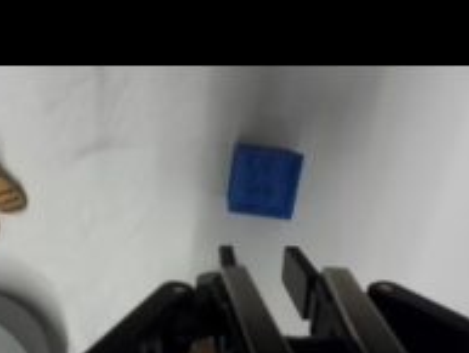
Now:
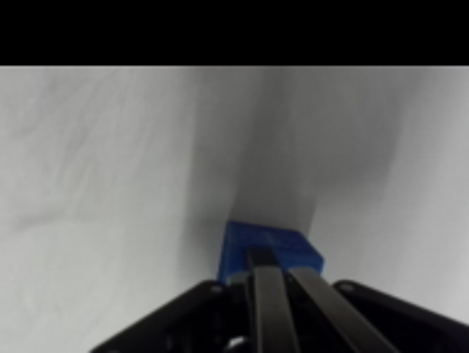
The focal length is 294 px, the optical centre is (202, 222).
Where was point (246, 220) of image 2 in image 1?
[249, 142]
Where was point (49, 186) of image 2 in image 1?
[101, 121]
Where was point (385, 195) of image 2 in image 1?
[353, 119]
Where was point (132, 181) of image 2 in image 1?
[163, 115]
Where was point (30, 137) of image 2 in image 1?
[86, 84]
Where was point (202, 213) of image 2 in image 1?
[216, 138]
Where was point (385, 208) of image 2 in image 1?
[353, 129]
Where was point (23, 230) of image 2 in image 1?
[81, 157]
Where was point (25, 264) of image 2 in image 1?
[83, 184]
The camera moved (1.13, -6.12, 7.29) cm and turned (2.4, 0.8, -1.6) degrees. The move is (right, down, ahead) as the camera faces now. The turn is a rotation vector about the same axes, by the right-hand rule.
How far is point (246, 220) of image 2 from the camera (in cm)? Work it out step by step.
In image 1: (249, 142)
Lens distortion: small
With the camera's turn undone = (249, 142) rotated by (-2.4, -0.8, 1.6) degrees = (246, 157)
Disparity in y = 157 - 220 = -63 px
Pixels from centre = 157 - 222 = -65 px
Depth = (focal length × move down - pixels from centre × move ahead) / disparity = (294 × (-6.12) - (-65) × 7.29) / (-63) = (-1799.28 - (-473.85)) / (-63) = -1325.43 / (-63) = 21.0 cm
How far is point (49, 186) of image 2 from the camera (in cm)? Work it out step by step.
In image 1: (101, 121)
Lens distortion: small
With the camera's turn undone = (101, 121) rotated by (-2.4, -0.8, 1.6) degrees = (100, 131)
Disparity in y = 131 - 186 = -55 px
Pixels from centre = 131 - 222 = -91 px
Depth = (focal length × move down - pixels from centre × move ahead) / disparity = (294 × (-6.12) - (-91) × 7.29) / (-55) = (-1799.28 - (-663.39)) / (-55) = -1135.89 / (-55) = 20.7 cm
